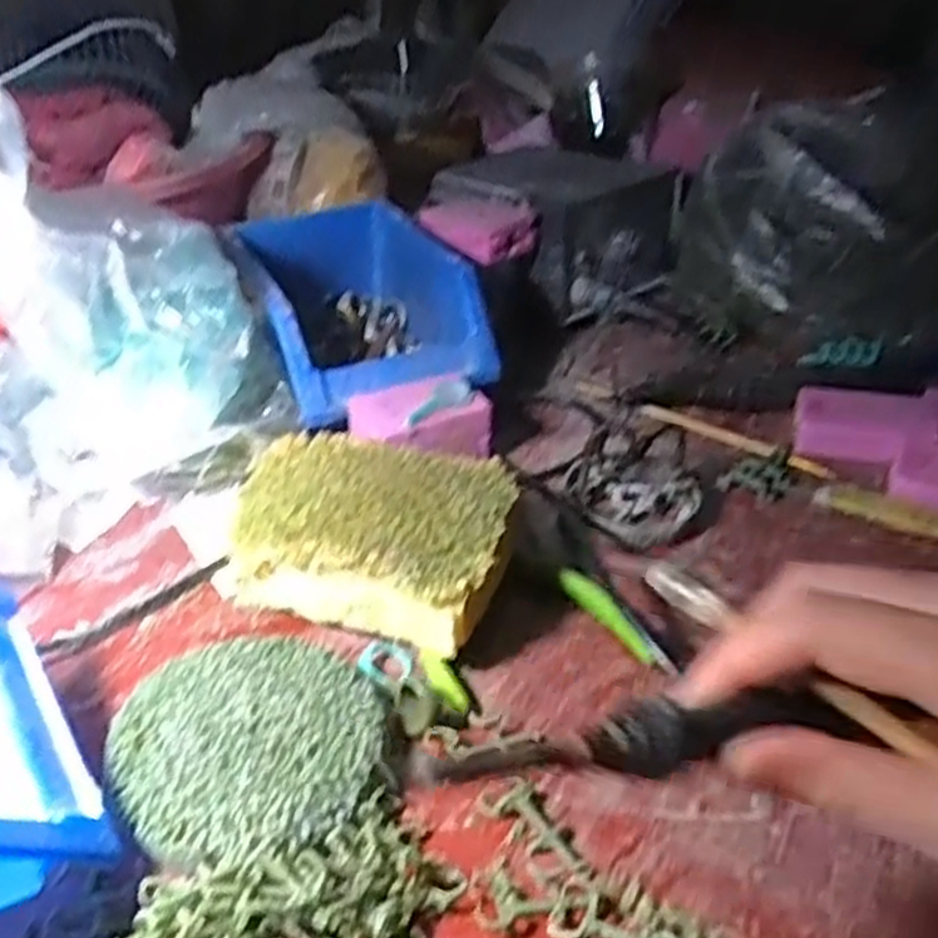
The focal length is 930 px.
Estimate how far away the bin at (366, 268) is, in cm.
58.2
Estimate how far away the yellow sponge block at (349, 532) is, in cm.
43.0
